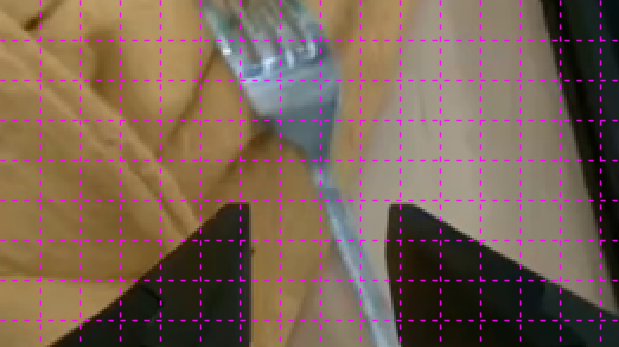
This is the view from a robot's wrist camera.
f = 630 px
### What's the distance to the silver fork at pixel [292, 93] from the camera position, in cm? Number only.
17.7

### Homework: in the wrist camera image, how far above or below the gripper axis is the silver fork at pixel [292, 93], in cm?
up 0.4

